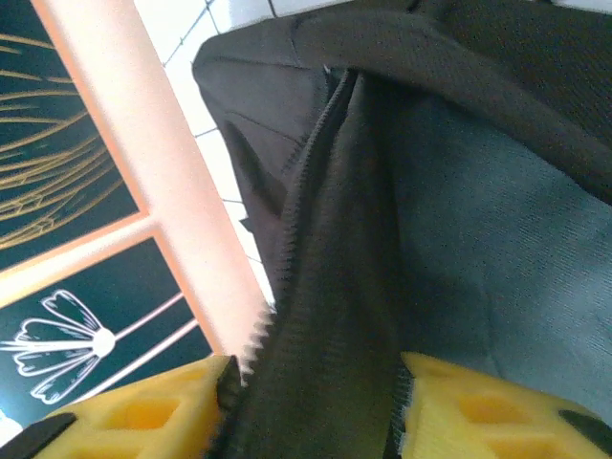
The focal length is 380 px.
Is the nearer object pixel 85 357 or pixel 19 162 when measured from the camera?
pixel 19 162

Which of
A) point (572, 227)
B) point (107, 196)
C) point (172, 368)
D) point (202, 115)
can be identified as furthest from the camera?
point (172, 368)

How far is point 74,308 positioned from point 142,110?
303mm

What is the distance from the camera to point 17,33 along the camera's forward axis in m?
0.475

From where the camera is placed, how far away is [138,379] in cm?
59.8

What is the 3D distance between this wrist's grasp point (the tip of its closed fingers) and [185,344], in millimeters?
593

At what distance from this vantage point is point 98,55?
0.516 meters

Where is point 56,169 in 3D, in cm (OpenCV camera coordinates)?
(-34.0, -8.7, 51.1)

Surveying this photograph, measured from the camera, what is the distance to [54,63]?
49.5cm

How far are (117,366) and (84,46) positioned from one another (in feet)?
1.527

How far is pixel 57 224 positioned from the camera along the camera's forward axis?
0.520 m

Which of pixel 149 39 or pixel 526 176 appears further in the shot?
pixel 149 39

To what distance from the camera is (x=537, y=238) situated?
113 mm

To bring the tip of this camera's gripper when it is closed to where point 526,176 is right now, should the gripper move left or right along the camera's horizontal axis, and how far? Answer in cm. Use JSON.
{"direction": "right", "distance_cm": 6.4}

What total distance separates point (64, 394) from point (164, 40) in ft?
1.687

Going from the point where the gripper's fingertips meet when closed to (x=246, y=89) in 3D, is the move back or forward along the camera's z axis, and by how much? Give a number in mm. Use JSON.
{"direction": "forward", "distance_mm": 139}

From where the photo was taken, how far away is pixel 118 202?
55.2 cm

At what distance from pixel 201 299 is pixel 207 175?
20.6cm

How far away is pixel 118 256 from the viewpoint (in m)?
0.561

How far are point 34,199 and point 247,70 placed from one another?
437 millimetres

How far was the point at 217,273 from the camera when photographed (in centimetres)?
63.3

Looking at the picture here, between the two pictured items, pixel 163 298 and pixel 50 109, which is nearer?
pixel 50 109

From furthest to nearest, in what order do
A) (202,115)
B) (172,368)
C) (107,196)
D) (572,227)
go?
(172,368) → (107,196) → (202,115) → (572,227)

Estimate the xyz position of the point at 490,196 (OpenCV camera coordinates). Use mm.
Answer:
(60, -12, 122)

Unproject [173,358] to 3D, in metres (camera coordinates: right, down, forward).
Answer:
(-0.219, 0.206, 0.622)

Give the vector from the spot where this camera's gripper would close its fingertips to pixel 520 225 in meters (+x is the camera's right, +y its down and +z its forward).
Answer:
(0.065, -0.037, 0.023)

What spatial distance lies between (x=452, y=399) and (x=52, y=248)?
0.589 m
